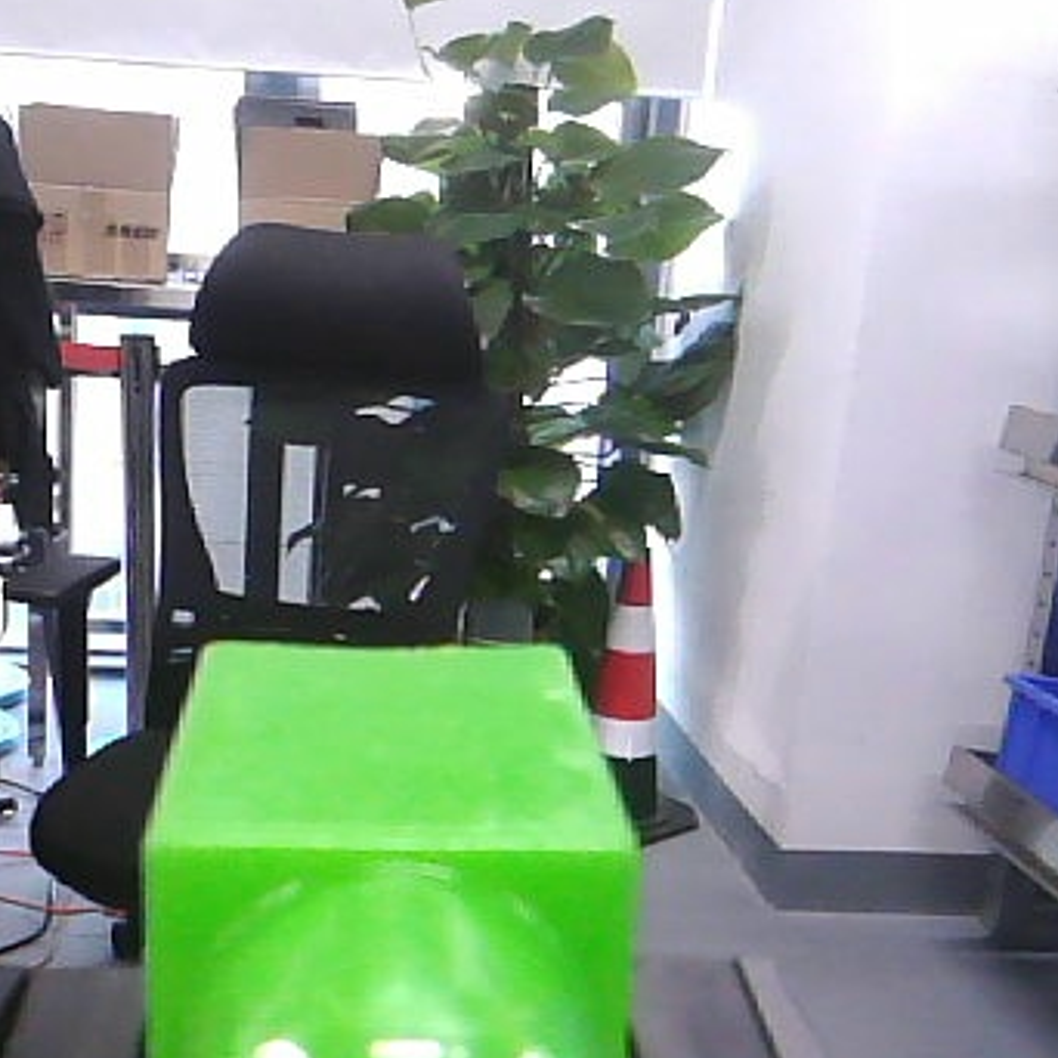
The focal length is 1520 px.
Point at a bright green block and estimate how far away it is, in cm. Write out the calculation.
Pixel: (394, 852)
Opposite edges: (150, 1040), (623, 1040)
Size in pixels = 623 - 150 = 473 px
Real size ≈ 2.7 cm
Depth = focal length × real size / size in pixels = 1520 × 2.7 / 473 = 8.7 cm
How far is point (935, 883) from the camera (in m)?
2.460
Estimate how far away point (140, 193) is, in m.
2.577
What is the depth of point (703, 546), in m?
2.806
